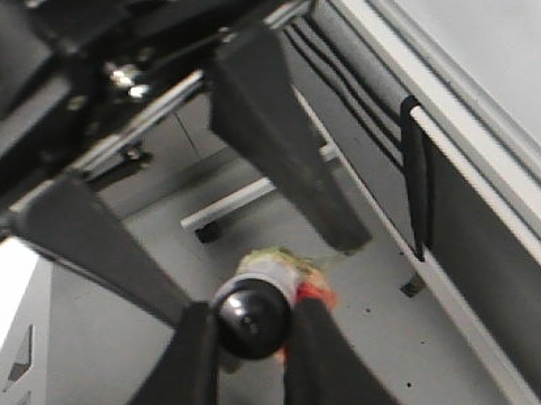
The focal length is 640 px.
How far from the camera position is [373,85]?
0.565 metres

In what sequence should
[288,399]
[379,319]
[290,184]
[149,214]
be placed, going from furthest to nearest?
[149,214], [379,319], [290,184], [288,399]

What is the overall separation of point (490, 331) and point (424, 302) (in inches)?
20.41

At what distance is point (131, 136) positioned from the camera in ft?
0.637

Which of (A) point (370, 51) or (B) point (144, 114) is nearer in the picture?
(B) point (144, 114)

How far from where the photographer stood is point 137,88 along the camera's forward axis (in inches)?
7.32

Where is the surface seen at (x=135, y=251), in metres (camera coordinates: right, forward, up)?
(-0.038, 0.180, -0.014)

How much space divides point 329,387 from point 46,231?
0.112 metres

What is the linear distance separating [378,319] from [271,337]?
3.724ft

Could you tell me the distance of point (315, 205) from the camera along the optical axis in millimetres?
194

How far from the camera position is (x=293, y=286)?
123 millimetres

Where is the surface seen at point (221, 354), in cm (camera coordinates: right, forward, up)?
(-0.8, 10.9, -2.6)

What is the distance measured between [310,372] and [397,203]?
2.077ft

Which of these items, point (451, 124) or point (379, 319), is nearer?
point (451, 124)

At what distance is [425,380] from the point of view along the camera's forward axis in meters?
1.127

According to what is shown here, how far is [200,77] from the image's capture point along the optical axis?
0.204m

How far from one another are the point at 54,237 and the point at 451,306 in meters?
0.635

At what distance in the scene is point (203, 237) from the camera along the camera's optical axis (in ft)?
4.546

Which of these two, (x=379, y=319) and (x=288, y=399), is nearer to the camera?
(x=288, y=399)

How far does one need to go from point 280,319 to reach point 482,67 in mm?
293

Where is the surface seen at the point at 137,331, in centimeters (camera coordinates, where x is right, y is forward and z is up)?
(-27.4, 133.2, -26.5)

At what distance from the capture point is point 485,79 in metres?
0.364

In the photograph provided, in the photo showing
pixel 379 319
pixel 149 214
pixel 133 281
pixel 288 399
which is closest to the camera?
pixel 288 399
